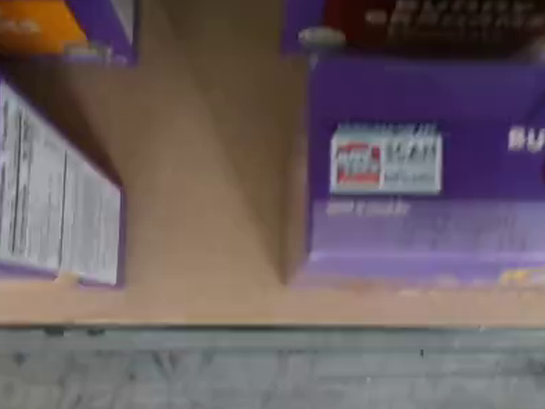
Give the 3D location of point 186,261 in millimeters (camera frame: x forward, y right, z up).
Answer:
(388, -41, -27)

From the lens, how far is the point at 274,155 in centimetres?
39.4

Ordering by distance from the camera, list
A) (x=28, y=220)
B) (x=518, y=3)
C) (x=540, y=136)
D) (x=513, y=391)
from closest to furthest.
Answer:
1. (x=540, y=136)
2. (x=28, y=220)
3. (x=518, y=3)
4. (x=513, y=391)

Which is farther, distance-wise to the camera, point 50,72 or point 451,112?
point 50,72

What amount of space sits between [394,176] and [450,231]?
18 mm

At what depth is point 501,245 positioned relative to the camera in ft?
0.622

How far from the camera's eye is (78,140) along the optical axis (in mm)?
392

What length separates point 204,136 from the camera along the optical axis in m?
0.394

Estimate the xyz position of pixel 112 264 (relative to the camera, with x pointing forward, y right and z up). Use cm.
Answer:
(35.3, -6.8, -2.6)

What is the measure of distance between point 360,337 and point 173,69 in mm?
176

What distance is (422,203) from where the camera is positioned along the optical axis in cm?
18.9

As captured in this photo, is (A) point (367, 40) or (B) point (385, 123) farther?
(A) point (367, 40)

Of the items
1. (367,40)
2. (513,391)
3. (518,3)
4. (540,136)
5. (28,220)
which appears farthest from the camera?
(513,391)

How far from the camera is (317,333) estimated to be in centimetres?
45.4

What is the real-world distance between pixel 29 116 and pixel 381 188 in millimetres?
97

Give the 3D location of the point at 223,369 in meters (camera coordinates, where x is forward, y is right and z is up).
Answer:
(0.450, -0.027, -0.090)

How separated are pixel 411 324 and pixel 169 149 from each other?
0.140m

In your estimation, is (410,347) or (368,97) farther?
(410,347)

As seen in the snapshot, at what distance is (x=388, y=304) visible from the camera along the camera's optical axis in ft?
1.269

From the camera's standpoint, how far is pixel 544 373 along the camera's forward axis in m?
0.453

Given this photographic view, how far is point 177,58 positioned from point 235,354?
0.162 meters

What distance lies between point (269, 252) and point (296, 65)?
8.9 centimetres

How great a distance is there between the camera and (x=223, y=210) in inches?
15.38
